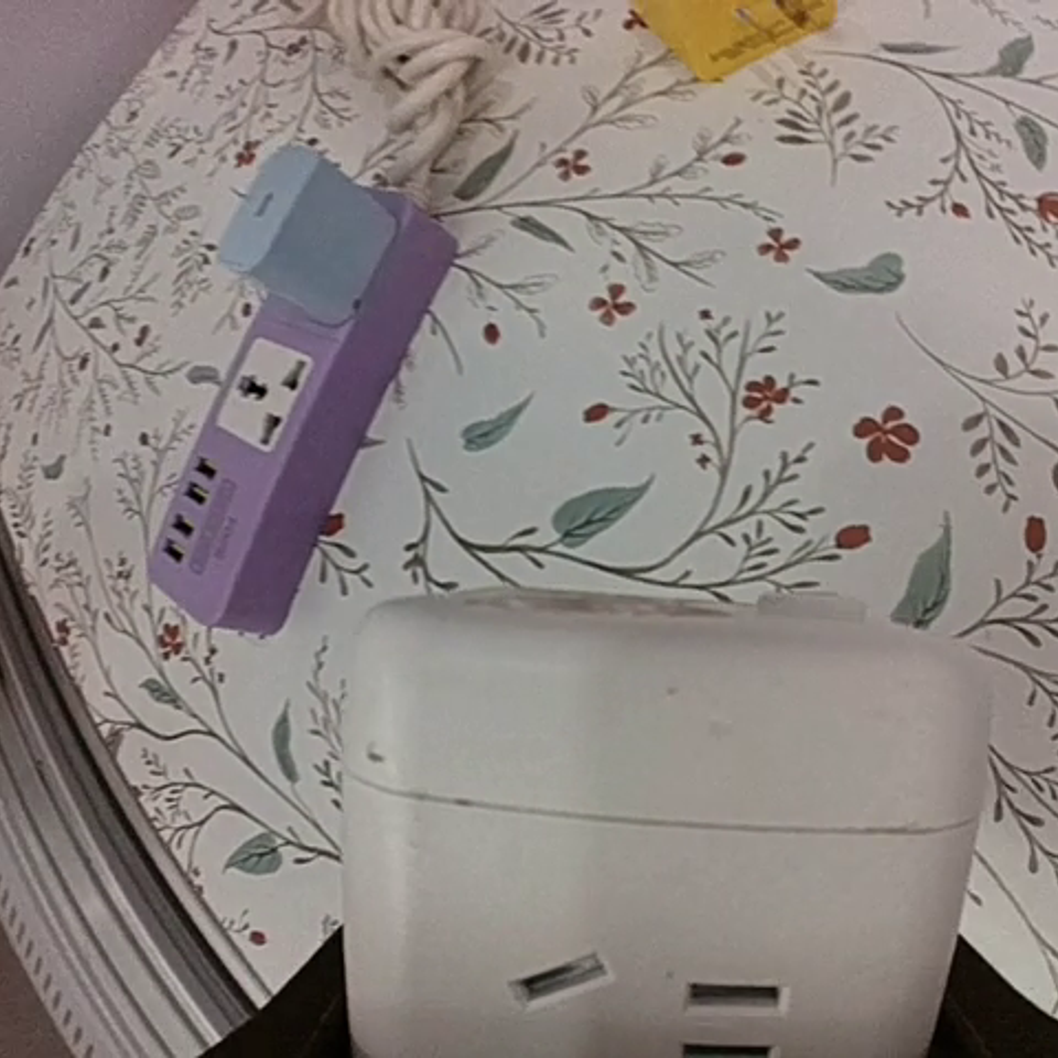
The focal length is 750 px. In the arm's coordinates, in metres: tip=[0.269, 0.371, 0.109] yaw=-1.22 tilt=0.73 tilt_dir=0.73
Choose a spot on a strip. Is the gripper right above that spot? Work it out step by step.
Strip: at (294, 441)
Going straight down, the gripper lands at: (756, 808)
Offset right in the picture ≈ -0.133 m
Offset up in the picture ≈ 0.109 m
Picture right, in the arm's axes = (cos(yaw), sin(yaw)) = (cos(-1.22), sin(-1.22)) = (0.344, -0.939)
Picture up, in the arm's axes = (-sin(yaw), cos(yaw)) = (0.939, 0.344)
Move = offset right * picture right + offset up * picture up = -0.133 * (0.344, -0.939) + 0.109 * (0.939, 0.344) = (0.057, 0.162) m
Target = tip + move = (0.269, 0.371) + (0.057, 0.162) = (0.326, 0.533) m
Length of the move = sqrt(0.057^2 + 0.162^2) = 0.172 m
Lined up (within 0.02 m)? 0.172 >= 0.02, so no
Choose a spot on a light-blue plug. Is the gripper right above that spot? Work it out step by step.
Light-blue plug: at (307, 232)
Going straight down, the gripper lands at: (756, 808)
Offset right in the picture ≈ -0.106 m
Offset up in the picture ≈ 0.158 m
Picture right, in the arm's axes = (cos(yaw), sin(yaw)) = (cos(-1.22), sin(-1.22)) = (0.344, -0.939)
Picture up, in the arm's axes = (-sin(yaw), cos(yaw)) = (0.939, 0.344)
Move = offset right * picture right + offset up * picture up = -0.106 * (0.344, -0.939) + 0.158 * (0.939, 0.344) = (0.112, 0.154) m
Target = tip + move = (0.269, 0.371) + (0.112, 0.154) = (0.381, 0.525) m
Length of the move = sqrt(0.112^2 + 0.154^2) = 0.190 m
Lined up (within 0.02 m)? 0.190 >= 0.02, so no
